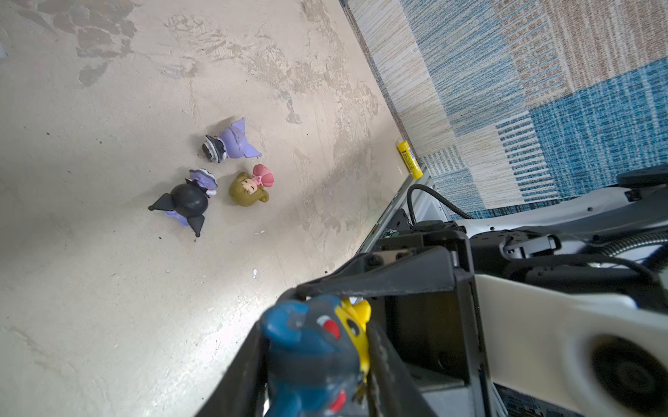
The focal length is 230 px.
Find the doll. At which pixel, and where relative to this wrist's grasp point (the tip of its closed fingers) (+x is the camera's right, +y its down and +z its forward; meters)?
(249,187), offset (-0.087, -0.067, 0.194)

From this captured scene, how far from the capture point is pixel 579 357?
86 mm

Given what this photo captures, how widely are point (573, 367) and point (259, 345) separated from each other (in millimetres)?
116

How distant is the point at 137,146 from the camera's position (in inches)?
9.84

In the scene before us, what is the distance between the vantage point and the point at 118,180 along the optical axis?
0.770 feet

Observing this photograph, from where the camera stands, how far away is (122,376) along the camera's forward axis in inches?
8.31

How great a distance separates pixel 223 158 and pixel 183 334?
0.188 metres

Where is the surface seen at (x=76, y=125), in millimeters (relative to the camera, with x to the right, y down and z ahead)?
(-232, -67, 222)

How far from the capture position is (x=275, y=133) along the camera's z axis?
0.367 m

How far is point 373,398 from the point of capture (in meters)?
0.063

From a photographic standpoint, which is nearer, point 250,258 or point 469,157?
point 250,258

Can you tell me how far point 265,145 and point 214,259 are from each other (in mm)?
166

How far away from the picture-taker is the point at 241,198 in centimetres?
28.2

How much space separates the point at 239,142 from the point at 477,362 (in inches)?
11.29

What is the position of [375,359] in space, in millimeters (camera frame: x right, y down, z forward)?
(17, 45, 71)

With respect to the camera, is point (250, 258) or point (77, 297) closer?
point (77, 297)

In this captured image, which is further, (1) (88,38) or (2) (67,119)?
(1) (88,38)

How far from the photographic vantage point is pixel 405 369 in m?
0.064
